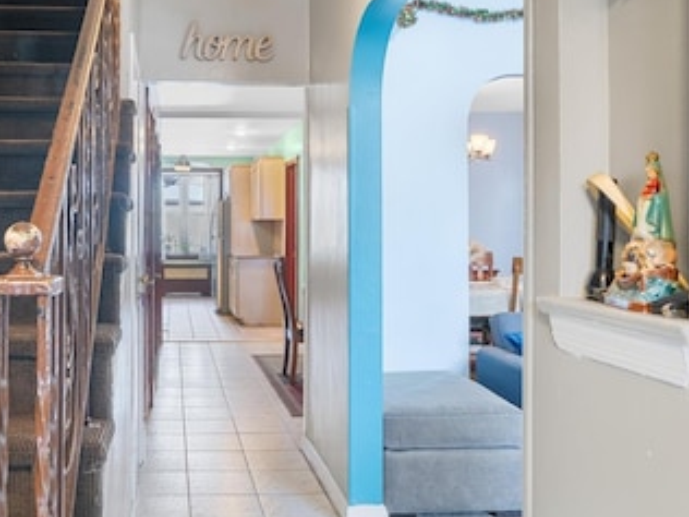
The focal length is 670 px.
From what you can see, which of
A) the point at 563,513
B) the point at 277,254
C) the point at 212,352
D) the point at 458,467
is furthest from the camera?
the point at 277,254

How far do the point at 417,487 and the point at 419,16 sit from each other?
8.12 feet

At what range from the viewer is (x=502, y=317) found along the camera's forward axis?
4660 mm

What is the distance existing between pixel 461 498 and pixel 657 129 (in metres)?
2.40

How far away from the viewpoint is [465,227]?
404 centimetres

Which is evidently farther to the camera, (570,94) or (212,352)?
(212,352)

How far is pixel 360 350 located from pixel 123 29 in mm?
1715

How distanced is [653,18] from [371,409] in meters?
2.12

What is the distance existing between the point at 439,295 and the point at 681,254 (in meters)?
2.70

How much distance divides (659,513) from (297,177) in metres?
7.49

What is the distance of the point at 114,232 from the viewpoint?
2.24 metres

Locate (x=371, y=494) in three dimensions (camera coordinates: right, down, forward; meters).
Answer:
(0.09, 1.04, 3.14)

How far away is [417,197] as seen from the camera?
3.89 meters

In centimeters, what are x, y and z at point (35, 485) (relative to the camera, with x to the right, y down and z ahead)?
(-53, 39, 109)

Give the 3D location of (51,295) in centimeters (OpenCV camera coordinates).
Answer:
(-48, 6, 103)

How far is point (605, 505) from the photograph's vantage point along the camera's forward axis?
1.43 metres

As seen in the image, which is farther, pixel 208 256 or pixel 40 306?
pixel 208 256

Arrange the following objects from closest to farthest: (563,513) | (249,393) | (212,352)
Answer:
(563,513)
(249,393)
(212,352)

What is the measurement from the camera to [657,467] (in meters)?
1.28

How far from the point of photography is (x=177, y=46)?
3.70 meters

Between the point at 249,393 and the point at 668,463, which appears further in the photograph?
the point at 249,393

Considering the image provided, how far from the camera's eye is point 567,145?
4.86 ft

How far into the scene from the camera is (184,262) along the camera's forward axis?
1301cm
